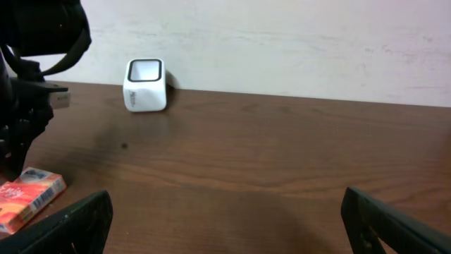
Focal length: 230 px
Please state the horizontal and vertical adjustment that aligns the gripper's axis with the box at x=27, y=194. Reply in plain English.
In the gripper's own frame, pointing the fingers straight at the box at x=27, y=194 calls for a shift of 23.3 cm to the left and 11.4 cm down.

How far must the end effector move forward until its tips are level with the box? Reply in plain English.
Only counting the approach direction, the box is forward of the fingertip plane by 13.7 cm.

